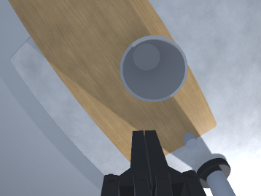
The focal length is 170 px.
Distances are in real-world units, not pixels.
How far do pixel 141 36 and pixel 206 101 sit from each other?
171 mm

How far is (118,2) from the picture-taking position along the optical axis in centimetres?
24.9

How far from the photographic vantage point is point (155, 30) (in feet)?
0.869

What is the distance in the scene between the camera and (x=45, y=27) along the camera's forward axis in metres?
0.263

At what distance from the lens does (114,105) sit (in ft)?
1.026

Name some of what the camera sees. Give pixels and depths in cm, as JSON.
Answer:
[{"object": "cup", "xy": [153, 68], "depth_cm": 28.2}, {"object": "cap", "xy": [189, 141], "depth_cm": 31.1}]

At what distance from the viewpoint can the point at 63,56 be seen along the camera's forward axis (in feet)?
0.923

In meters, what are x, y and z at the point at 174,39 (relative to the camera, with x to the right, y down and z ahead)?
(0.073, -0.098, 0.272)

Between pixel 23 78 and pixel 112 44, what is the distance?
0.190 m

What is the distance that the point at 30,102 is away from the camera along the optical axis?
1.005 m

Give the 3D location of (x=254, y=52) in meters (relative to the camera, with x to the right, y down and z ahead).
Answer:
(0.242, -0.091, 0.272)

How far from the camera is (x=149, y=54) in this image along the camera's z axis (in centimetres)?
27.6

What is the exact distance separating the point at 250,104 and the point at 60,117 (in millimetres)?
399

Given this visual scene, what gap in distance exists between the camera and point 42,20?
0.844ft

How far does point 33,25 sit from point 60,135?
96.2cm
